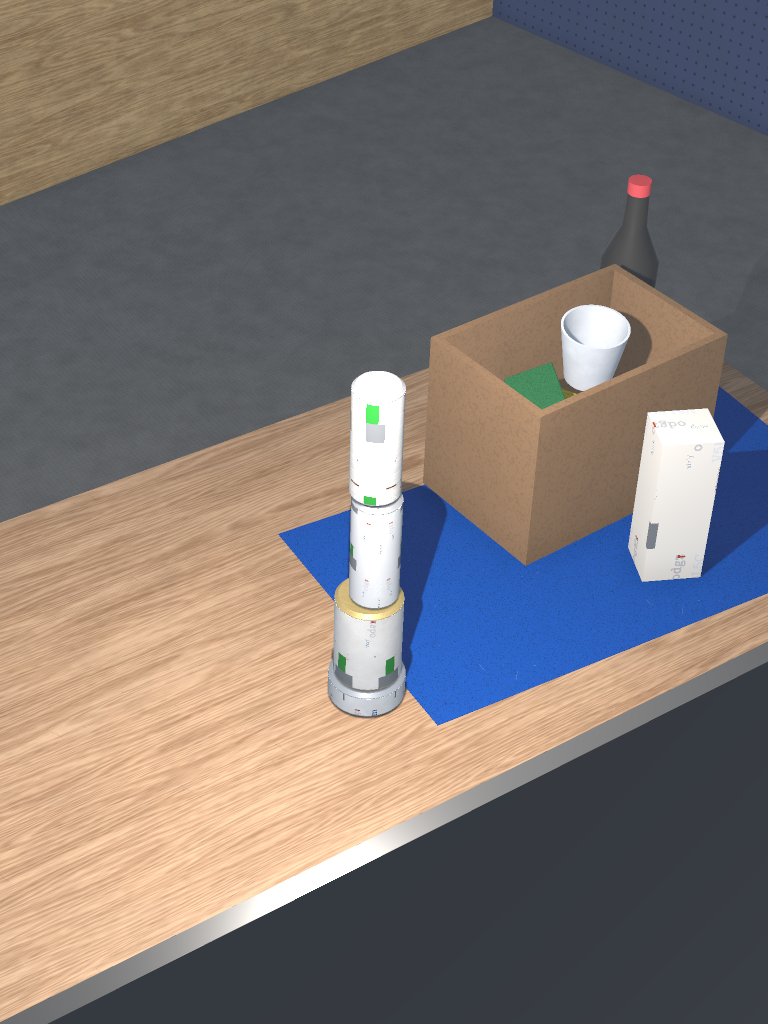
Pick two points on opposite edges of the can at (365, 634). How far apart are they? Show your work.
Actual size ≈ 7.2 cm
Edges: (334, 634), (402, 635)
Size in the image = √((402 - 334)² + (635 - 634)²) = 68 px
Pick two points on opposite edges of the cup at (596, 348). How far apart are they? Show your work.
Actual size ≈ 7.3 cm
Edges: (562, 348), (623, 348)
Size in the image = 623 - 562 = 61 px
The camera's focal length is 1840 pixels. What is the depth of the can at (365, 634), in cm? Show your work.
Depth = focal length × actual size / size in the image = 1840 × 7.2 / 68 = 194.8 cm
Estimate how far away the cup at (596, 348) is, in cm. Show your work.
Depth = focal length × actual size / size in the image = 1840 × 7.3 / 61 = 220.2 cm
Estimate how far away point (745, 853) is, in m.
1.854
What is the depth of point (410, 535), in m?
2.253
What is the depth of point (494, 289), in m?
4.363
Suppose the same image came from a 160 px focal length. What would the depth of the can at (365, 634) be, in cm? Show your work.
Depth = focal length × actual size / size in the image = 160 × 7.2 / 68 = 16.9 cm
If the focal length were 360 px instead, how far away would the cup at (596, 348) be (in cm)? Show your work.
Depth = focal length × actual size / size in the image = 360 × 7.3 / 61 = 43.1 cm
